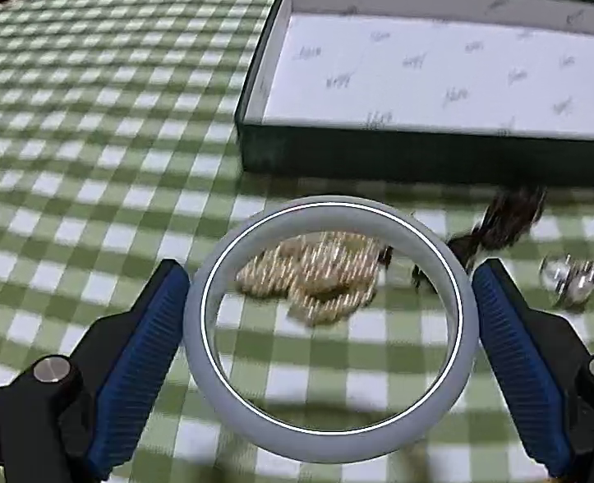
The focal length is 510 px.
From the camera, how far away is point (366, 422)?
173 millimetres

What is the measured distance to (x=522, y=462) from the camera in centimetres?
15.6

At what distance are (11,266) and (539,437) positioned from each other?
0.23m

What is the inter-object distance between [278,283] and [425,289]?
61mm

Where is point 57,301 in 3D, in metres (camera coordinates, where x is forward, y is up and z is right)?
(0.207, -0.030, -0.106)

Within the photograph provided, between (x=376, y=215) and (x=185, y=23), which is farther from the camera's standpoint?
(x=185, y=23)

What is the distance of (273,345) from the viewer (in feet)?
0.64

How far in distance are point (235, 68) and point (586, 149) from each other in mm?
232

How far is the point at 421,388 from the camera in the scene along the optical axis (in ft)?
0.59

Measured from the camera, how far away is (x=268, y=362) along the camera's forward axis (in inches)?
7.49

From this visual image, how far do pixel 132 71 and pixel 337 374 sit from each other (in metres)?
0.26

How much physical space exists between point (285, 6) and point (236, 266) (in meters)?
0.29

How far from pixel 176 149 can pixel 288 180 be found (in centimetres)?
6.9

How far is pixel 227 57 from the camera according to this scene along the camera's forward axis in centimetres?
34.3

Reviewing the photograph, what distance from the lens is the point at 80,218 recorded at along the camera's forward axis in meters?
0.24

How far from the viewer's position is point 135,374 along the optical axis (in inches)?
3.28

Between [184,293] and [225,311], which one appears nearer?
[184,293]

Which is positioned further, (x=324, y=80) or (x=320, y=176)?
(x=324, y=80)

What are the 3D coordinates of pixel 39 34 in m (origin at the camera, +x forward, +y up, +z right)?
(0.392, 0.176, -0.241)

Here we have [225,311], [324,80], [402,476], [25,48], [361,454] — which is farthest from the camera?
[25,48]

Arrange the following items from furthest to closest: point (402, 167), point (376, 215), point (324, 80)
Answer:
point (324, 80), point (402, 167), point (376, 215)

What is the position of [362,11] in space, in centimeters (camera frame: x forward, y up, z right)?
(38.2, 18.7, 5.3)

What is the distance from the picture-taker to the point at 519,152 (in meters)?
0.23
